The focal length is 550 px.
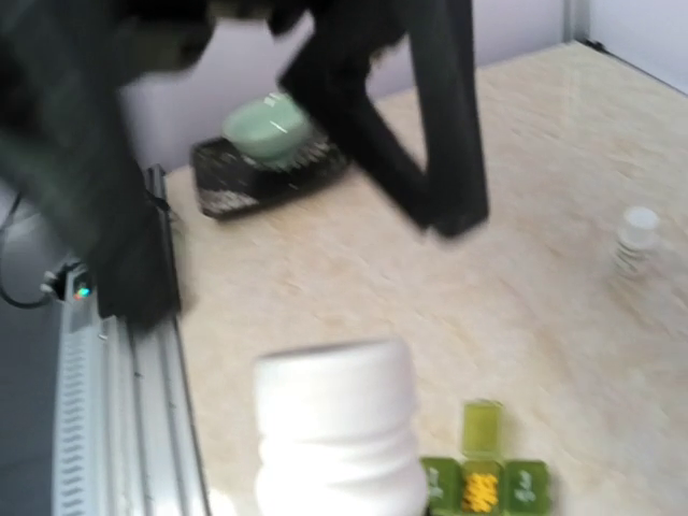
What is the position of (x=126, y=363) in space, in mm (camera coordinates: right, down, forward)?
(-205, 102, 504)

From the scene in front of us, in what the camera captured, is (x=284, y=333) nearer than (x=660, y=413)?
No

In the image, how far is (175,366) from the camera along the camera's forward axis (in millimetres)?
492

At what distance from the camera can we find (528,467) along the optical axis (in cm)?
33.1

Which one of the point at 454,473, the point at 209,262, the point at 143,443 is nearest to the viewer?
the point at 454,473

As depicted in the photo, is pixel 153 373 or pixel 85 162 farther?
pixel 153 373

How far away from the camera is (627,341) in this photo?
0.413m

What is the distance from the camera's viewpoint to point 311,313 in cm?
51.0

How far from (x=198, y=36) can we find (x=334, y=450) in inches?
4.14

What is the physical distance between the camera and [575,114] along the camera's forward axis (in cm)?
67.5

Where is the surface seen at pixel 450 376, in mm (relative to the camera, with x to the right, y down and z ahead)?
(89, 94, 427)

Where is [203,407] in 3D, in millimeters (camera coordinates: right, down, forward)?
(-115, 127, 452)

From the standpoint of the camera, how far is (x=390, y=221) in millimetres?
586

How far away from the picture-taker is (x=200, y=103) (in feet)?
2.546

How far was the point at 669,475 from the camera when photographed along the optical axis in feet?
1.070

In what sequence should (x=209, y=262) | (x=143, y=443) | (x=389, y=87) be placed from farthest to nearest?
(x=389, y=87)
(x=209, y=262)
(x=143, y=443)

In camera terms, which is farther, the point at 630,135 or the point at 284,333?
the point at 630,135

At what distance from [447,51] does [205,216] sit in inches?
22.71

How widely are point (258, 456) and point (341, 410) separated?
36.4 cm

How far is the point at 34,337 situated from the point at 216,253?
0.226 m

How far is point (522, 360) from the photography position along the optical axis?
0.424 metres

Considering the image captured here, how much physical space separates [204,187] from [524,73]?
50.3cm

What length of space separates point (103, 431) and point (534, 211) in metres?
0.469
